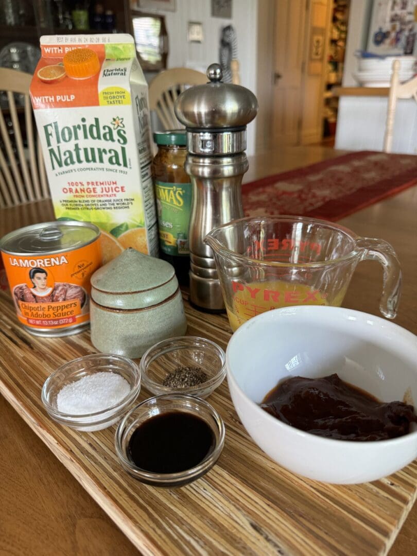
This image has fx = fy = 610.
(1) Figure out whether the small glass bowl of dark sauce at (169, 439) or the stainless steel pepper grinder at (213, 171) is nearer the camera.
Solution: the small glass bowl of dark sauce
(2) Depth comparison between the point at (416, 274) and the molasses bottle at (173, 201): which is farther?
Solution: the point at (416, 274)
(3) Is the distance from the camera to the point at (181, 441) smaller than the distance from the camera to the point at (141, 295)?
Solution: yes
